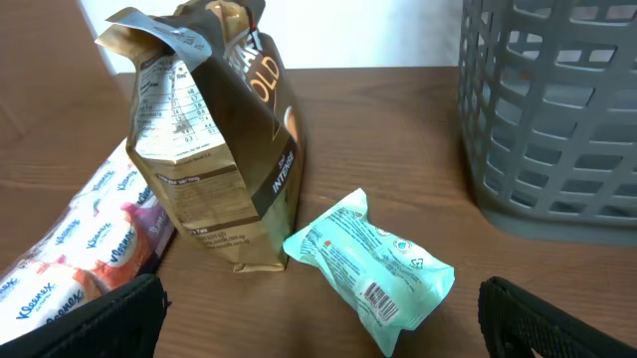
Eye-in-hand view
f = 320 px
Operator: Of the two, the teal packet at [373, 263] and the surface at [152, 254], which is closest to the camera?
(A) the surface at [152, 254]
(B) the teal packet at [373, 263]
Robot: B
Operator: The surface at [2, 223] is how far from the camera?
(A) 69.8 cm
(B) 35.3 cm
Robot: B
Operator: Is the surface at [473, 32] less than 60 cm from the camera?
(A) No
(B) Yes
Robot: B
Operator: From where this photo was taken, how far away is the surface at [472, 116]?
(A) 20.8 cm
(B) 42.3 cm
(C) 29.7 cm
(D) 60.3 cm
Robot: C
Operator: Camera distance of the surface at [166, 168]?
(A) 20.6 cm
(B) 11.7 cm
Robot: A
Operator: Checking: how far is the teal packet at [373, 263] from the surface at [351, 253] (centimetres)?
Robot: 1.7 cm
